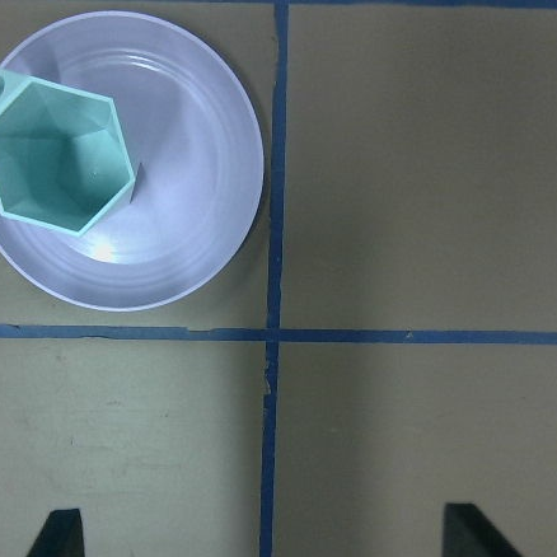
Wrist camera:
Sideways and up-down adjustment to point the claw at the cup?
(1) right: 12.6 centimetres / down: 13.2 centimetres
(2) right: 12.6 centimetres / up: 13.2 centimetres
(3) left: 12.6 centimetres / down: 13.2 centimetres
(4) left: 12.6 centimetres / up: 13.2 centimetres
Answer: (4)
how far do the fingers have to go forward to get to the cup
(1) 13.4 centimetres
(2) 26.2 centimetres
Answer: (2)
